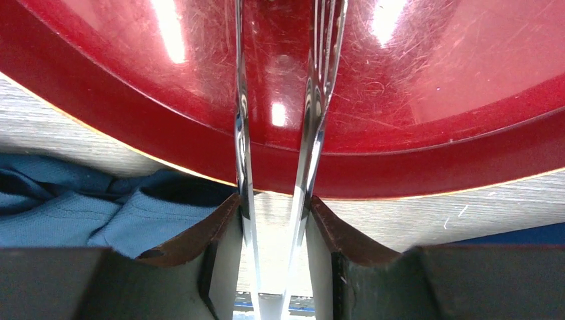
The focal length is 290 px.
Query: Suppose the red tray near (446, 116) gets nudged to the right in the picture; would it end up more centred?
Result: no
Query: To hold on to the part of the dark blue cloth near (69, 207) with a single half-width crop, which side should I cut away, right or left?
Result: right
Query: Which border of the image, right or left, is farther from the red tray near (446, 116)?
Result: left
